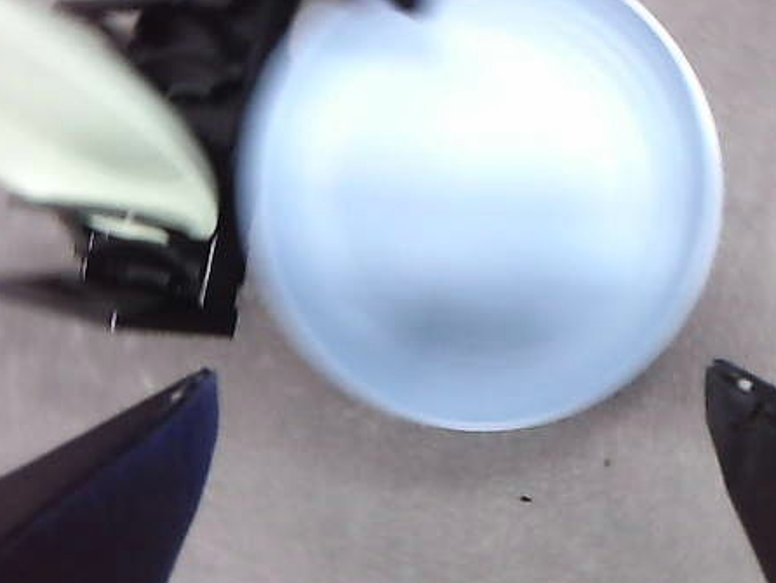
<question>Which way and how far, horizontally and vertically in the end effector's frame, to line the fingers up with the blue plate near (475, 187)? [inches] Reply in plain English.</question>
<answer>It's 0.2 inches right and 1.7 inches down in the gripper's frame.</answer>
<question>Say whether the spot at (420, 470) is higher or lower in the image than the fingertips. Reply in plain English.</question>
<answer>The spot at (420, 470) is lower in the image.</answer>
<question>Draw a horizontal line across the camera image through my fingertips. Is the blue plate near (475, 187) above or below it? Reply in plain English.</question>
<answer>In the camera image, the blue plate near (475, 187) is above the fingertips.</answer>
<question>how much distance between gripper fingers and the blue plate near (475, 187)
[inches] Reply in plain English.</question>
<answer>10.1 inches, roughly.</answer>
